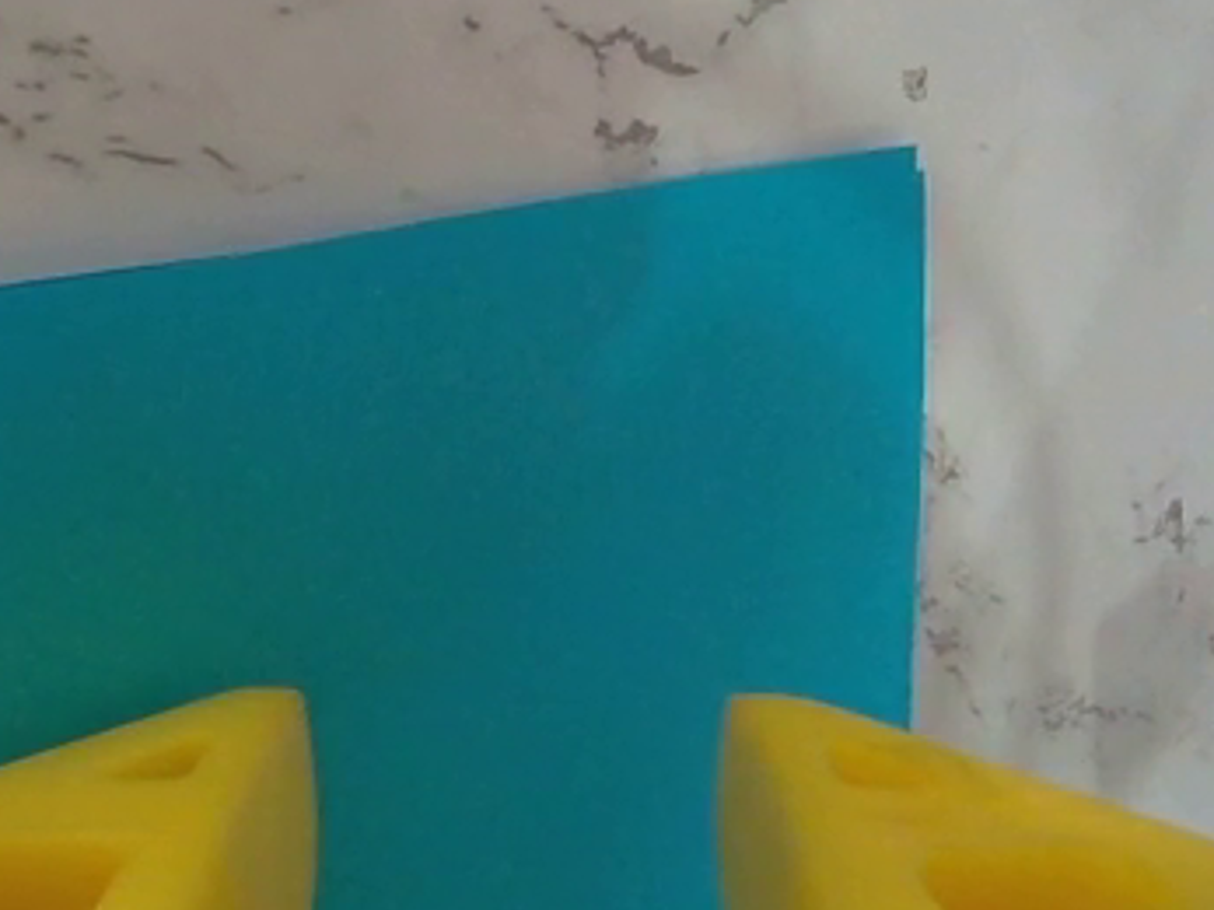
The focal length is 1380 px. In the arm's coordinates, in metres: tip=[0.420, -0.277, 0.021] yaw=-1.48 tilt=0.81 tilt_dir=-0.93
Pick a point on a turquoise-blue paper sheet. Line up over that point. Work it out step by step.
Turquoise-blue paper sheet: pixel (533, 481)
Where the gripper would land: (436, 723)
Gap right in the picture ≈ 0.010 m
Gap up in the picture ≈ 0.017 m
Picture right, in the arm's axes = (cos(yaw), sin(yaw)) = (cos(-1.48), sin(-1.48)) = (0.091, -0.996)
Picture up, in the arm's axes = (-sin(yaw), cos(yaw)) = (0.996, 0.091)
Move = gap right * picture right + gap up * picture up = 0.010 * (0.091, -0.996) + 0.017 * (0.996, 0.091) = (0.018, -0.008) m
Target = tip + move = (0.420, -0.277) + (0.018, -0.008) = (0.438, -0.285) m
Distance to move = sqrt(0.018^2 + (-0.008)^2) = 0.01970 m
Lined up before the move (within 0.02 m)? 0.01970 < 0.02, so yes
